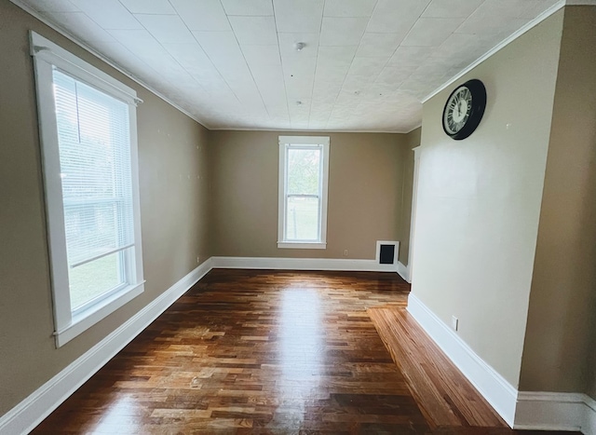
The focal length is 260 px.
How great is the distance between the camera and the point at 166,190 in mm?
3227

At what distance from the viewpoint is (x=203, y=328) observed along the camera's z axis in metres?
2.82

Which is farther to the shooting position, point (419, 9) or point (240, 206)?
point (240, 206)

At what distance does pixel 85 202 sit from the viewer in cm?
203

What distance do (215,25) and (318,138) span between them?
321 centimetres

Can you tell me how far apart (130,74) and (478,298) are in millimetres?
3604

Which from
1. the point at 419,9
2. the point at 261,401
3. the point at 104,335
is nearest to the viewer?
the point at 419,9

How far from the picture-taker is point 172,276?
346 cm

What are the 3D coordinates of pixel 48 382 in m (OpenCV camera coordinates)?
(-1.65, 1.09, 1.73)

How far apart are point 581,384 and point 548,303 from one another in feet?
1.99

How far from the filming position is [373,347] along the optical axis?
2.52m

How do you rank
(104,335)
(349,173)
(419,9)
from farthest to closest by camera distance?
(349,173) > (104,335) > (419,9)

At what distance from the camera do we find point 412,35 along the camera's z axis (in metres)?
1.71

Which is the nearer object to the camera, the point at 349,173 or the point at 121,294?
the point at 121,294

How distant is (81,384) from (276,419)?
4.98 feet

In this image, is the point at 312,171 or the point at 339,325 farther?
the point at 312,171

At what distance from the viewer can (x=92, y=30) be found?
1.75m

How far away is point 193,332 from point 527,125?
10.8 ft

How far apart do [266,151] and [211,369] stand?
3607 millimetres

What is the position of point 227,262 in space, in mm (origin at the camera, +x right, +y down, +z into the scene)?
(-1348, 857, 4988)

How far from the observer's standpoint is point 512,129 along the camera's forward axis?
1.74 metres

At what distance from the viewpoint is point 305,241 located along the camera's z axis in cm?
497

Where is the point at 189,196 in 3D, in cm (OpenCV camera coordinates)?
(-164, -32, 393)
